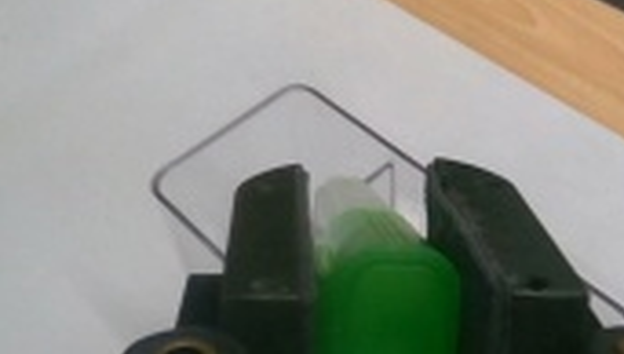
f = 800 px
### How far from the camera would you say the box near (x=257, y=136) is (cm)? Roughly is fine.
25 centimetres

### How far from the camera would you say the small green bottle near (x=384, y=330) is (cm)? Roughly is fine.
9 centimetres

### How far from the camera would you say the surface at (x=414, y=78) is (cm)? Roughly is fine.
40 centimetres

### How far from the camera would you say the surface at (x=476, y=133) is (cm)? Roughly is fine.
37 centimetres

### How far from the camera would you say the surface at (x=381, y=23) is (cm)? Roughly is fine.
43 centimetres

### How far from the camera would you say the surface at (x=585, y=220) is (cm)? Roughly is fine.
33 centimetres

